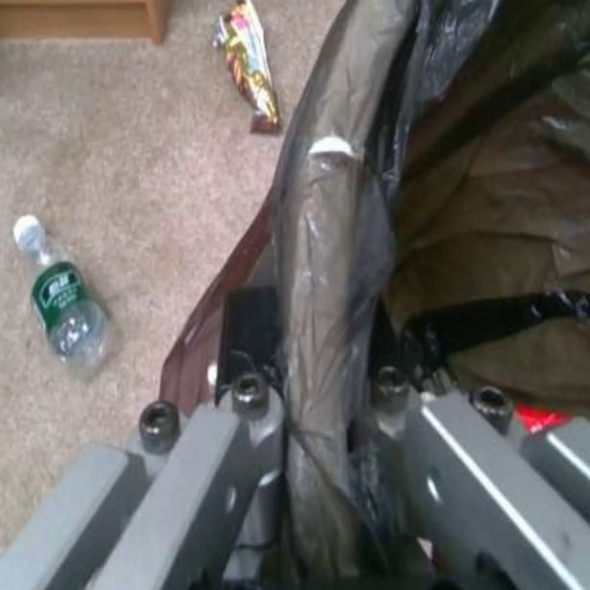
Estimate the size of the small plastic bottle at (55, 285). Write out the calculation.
Real size: about 19.8 cm
Endpoints: (21, 217), (97, 369)
Size in the image = sqrt((97 - 21)^2 + (369 - 217)^2) = 170 px
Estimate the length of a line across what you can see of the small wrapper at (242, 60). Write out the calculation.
Real size: about 18.8 cm
Endpoints: (232, 7), (257, 132)
Size in the image = sqrt((257 - 232)^2 + (132 - 7)^2) = 127 px
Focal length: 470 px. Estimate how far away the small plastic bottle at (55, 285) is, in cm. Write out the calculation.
Distance from the camera = focal length * real size / size in the image = 470 * 19.8 / 170 = 54.7 cm
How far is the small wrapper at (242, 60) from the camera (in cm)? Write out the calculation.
Distance from the camera = focal length * real size / size in the image = 470 * 18.8 / 127 = 69.6 cm
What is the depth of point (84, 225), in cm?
64.1
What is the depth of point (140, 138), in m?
0.699
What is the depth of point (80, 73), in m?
0.767
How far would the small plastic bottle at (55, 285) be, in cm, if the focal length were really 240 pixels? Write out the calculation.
Distance from the camera = focal length * real size / size in the image = 240 * 19.8 / 170 = 28.0 cm
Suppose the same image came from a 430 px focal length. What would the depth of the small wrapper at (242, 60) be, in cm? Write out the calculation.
Distance from the camera = focal length * real size / size in the image = 430 * 18.8 / 127 = 63.7 cm
